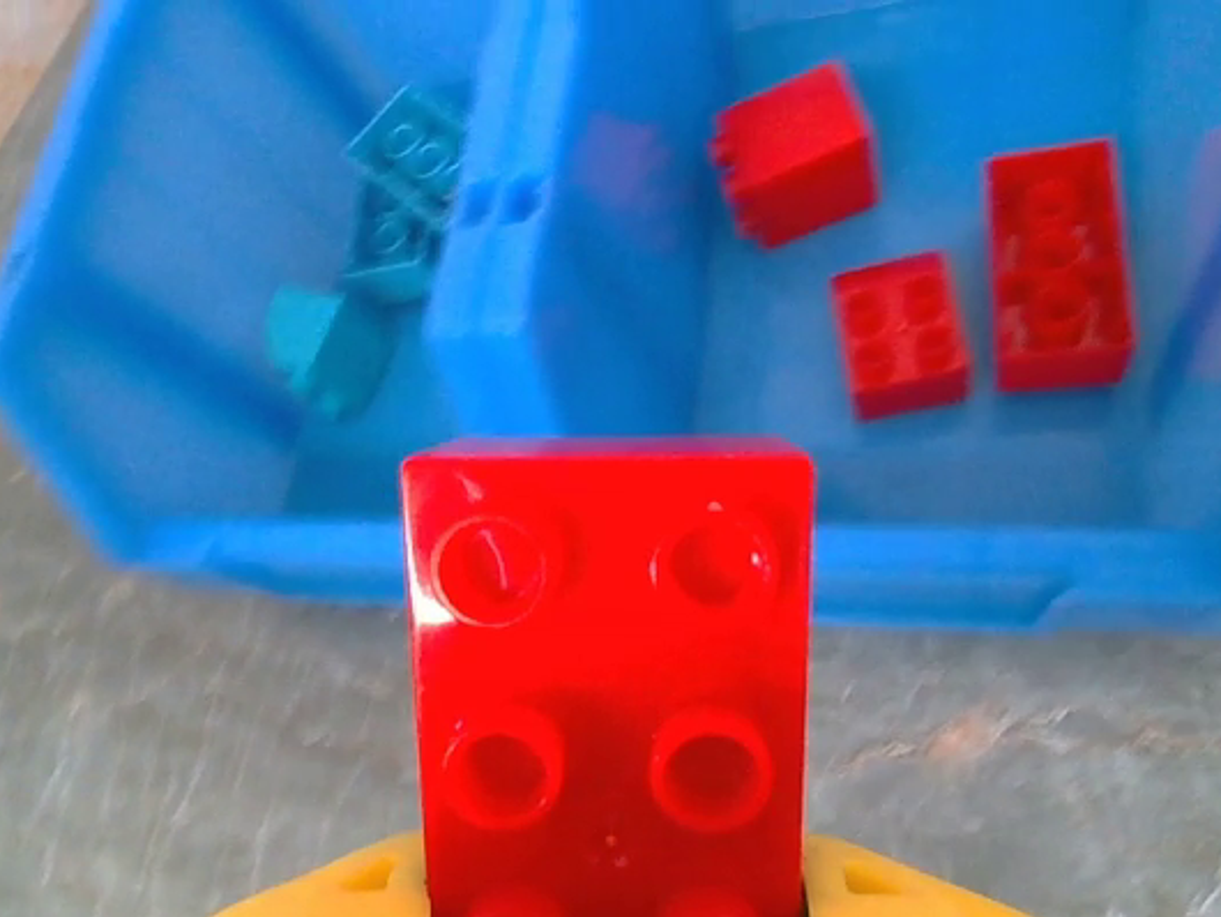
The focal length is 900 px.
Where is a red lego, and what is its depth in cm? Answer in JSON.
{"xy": [611, 593], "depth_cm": 7.0}
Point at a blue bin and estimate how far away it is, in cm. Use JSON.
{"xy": [602, 305], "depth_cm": 21.4}
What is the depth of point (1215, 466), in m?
0.176
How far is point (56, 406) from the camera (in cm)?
24.6
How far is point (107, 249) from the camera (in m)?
0.259
